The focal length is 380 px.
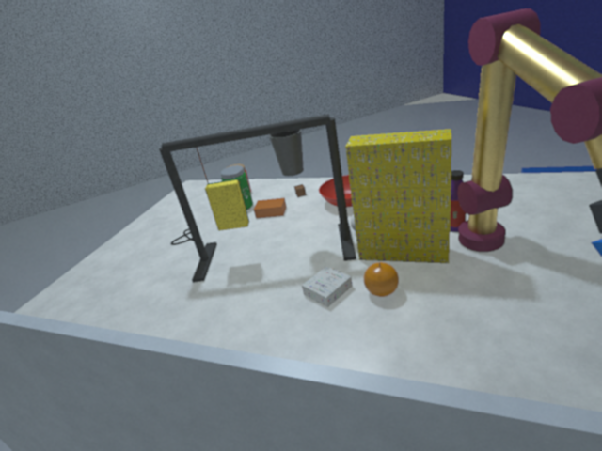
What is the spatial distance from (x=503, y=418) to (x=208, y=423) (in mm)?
361

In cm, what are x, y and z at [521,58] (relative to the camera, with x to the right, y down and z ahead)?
(32.5, -24.6, 56.3)

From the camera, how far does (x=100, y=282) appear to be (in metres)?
0.99

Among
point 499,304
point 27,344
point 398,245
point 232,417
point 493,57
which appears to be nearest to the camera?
point 232,417

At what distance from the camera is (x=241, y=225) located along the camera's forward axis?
2.942 feet

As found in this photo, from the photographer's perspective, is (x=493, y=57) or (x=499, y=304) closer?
(x=493, y=57)

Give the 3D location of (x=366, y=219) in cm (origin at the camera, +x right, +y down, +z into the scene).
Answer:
(13.9, -1.3, 81.3)

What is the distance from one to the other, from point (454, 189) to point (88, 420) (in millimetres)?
843

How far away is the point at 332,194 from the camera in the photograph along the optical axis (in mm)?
1163

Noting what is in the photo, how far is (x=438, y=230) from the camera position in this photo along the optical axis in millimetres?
777

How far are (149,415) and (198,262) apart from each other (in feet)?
1.47

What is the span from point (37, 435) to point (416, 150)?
969 millimetres

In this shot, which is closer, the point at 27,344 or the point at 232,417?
the point at 232,417

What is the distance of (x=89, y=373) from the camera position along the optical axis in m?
0.55

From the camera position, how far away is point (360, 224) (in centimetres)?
82.3

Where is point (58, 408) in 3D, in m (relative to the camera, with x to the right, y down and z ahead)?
(-0.424, 0.320, 0.669)

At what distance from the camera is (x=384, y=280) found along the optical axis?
0.72 metres

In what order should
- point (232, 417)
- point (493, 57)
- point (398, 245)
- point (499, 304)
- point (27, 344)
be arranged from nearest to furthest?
point (232, 417)
point (27, 344)
point (493, 57)
point (499, 304)
point (398, 245)

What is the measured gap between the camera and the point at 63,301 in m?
0.94

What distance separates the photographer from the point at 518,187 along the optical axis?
1.03 metres

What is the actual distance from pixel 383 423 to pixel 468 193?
552 mm

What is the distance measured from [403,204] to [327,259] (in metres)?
0.23
